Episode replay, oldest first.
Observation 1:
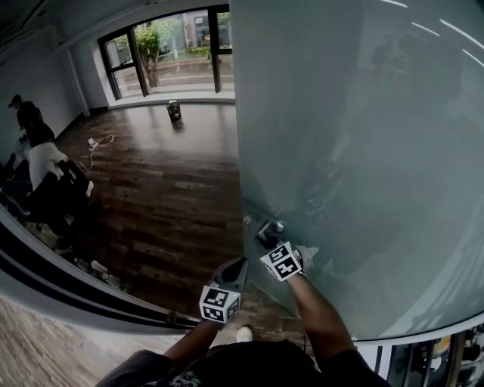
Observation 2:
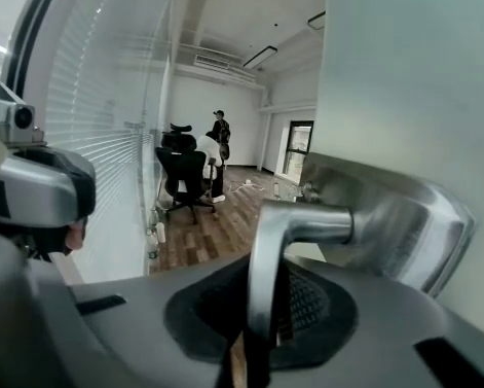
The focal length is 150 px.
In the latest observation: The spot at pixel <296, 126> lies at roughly 4.20 metres from the camera.
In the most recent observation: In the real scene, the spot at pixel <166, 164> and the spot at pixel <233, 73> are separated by 3.98 metres, point to point.
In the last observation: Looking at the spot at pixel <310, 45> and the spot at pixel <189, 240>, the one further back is the spot at pixel <310, 45>.
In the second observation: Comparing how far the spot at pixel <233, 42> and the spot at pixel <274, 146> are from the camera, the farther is the spot at pixel <274, 146>.
